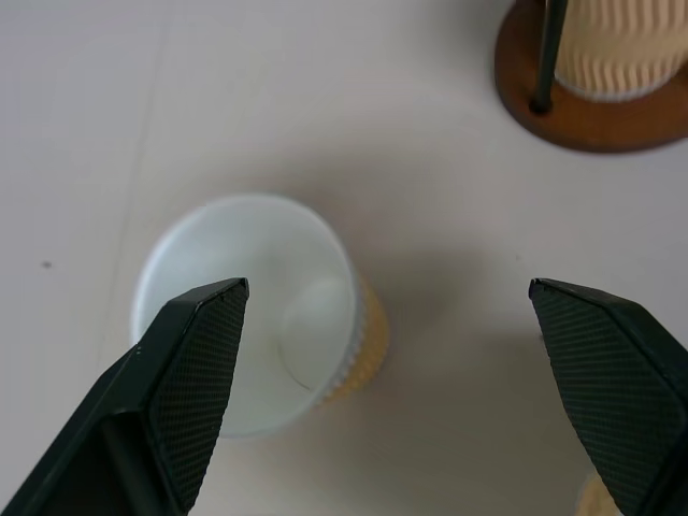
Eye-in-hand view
Which of these two is further from the camera: pixel x=178, y=263, pixel x=519, y=56? Tell me briefly.
Looks like pixel x=519, y=56.
Which is farther out, pixel x=165, y=91 or pixel x=503, y=99? Answer in a sentence.
It would be pixel x=165, y=91.
Need depth of pixel x=604, y=302 from the camera. Tell me briefly.
Roughly 77 millimeters.
farther from camera: pixel x=278, y=333 or pixel x=158, y=363? Answer in a sentence.
The farther one is pixel x=278, y=333.
What's the distance between pixel x=178, y=263 and pixel x=604, y=302? Answer in a sentence.
The distance is about 125 millimeters.
